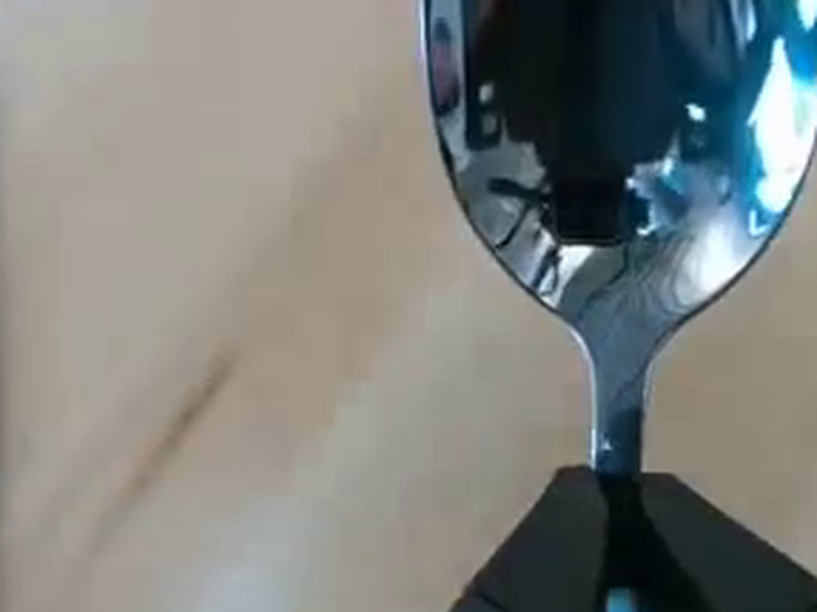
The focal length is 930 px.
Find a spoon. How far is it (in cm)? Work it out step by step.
Pixel: (622, 92)
Edge pixels: (445, 155), (809, 155)
Size in pixels = 809 - 445 = 364 px
Actual size ≈ 4.2 cm
Depth = focal length * actual size / size in pixels = 930 * 4.2 / 364 = 10.7 cm
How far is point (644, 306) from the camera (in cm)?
10.6
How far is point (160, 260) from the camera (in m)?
0.19
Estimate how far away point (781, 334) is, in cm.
19.0
